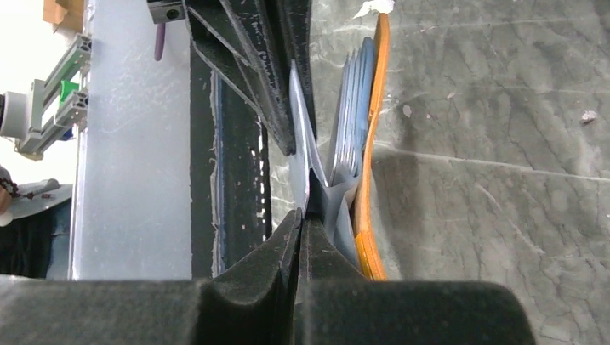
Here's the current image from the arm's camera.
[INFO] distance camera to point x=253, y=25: 14.1 centimetres
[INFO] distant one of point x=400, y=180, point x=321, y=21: point x=321, y=21
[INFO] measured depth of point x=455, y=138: 20.8 centimetres
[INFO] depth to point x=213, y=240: 35.8 centimetres
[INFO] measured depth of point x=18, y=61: 224.2 centimetres
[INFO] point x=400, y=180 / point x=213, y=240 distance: 20.5 centimetres
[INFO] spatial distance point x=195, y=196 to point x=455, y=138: 27.5 centimetres
